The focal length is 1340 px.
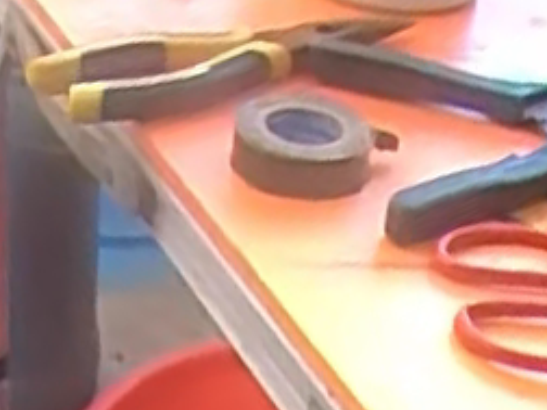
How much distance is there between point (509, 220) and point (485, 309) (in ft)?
0.182

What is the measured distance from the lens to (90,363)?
1.159 meters

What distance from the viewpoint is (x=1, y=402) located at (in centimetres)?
104.6

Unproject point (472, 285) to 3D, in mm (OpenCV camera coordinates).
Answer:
(69, 28, 469)

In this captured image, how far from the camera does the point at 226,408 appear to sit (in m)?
1.070

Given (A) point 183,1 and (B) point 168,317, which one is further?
(B) point 168,317

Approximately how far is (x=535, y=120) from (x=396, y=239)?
0.104 m

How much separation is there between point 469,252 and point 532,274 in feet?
0.076

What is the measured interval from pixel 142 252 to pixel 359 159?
838mm

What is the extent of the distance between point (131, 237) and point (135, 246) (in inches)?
0.46

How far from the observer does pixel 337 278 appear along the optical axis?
475 millimetres

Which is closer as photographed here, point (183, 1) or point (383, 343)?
point (383, 343)

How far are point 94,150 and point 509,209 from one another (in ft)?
0.570

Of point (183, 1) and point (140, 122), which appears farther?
point (183, 1)

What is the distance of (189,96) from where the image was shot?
558 mm

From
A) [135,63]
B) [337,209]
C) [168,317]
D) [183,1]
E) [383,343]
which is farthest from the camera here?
[168,317]

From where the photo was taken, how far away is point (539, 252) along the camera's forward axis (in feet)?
1.584

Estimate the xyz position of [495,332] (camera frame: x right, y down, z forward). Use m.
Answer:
(0.073, 0.042, 0.446)

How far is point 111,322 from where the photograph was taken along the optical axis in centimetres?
124.2

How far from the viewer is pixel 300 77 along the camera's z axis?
0.577m

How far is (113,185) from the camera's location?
0.552m

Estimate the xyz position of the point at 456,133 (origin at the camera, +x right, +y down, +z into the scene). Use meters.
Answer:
(0.075, -0.029, 0.551)

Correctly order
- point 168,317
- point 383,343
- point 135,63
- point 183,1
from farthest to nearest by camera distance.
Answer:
point 168,317 → point 183,1 → point 135,63 → point 383,343
